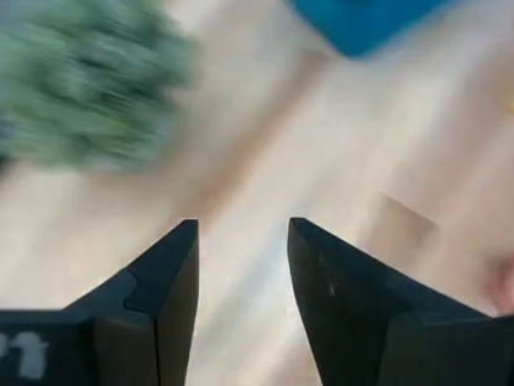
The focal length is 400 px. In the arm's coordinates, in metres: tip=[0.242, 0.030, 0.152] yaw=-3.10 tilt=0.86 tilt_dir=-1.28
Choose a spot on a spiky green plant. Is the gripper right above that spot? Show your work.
Spiky green plant: pixel (93, 53)
Where the gripper would land: (303, 316)
Offset right in the image ≈ -0.098 m
Offset up in the image ≈ 0.137 m
Image right, in the arm's axes = (cos(yaw), sin(yaw)) = (cos(-3.10), sin(-3.10)) = (-0.999, -0.042)
Image up, in the arm's axes = (-sin(yaw), cos(yaw)) = (0.042, -0.999)
Move = offset right × image right + offset up × image up = -0.098 × (-0.999, -0.042) + 0.137 × (0.042, -0.999) = (0.104, -0.133) m
Goal = tip + move = (0.242, 0.030) + (0.104, -0.133) = (0.346, -0.103) m
Length of the move = √(0.104² + (-0.133)²) = 0.169 m
Lined up (within 0.02 m)? 0.169 ≥ 0.02, so no
